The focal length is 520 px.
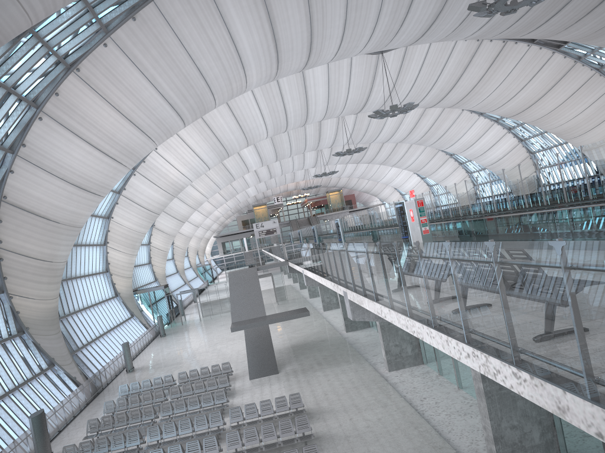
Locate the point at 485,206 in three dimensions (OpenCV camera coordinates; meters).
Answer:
(6.32, -0.68, 18.12)

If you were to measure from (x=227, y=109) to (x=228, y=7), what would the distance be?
1800 centimetres

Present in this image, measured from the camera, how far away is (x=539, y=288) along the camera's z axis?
3730mm

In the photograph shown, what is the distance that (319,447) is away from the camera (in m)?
15.7

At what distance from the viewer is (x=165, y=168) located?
43.0m

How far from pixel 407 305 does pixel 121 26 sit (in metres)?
19.6

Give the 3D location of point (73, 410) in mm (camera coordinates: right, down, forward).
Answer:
(-10895, 8786, 24934)

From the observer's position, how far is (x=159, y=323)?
44.8 metres

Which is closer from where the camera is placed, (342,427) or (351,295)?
(351,295)

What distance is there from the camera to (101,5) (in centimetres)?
2015

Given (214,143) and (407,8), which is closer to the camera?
(407,8)

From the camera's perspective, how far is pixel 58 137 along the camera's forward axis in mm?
24014

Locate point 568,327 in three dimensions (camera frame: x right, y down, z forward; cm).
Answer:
(176, 67, 346)

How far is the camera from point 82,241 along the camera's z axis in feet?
124

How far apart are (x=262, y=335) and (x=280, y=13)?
1675cm

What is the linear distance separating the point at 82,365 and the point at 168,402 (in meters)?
12.2

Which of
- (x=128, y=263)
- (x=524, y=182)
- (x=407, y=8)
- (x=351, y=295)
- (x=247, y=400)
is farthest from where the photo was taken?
(x=128, y=263)

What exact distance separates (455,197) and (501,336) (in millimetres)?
16738

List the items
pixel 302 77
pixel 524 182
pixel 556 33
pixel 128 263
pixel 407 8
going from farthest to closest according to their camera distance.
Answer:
pixel 128 263 → pixel 302 77 → pixel 556 33 → pixel 407 8 → pixel 524 182

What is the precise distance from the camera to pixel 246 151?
6126 cm

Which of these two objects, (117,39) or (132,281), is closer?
(117,39)

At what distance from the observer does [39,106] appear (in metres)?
22.5

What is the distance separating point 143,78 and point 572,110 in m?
40.4
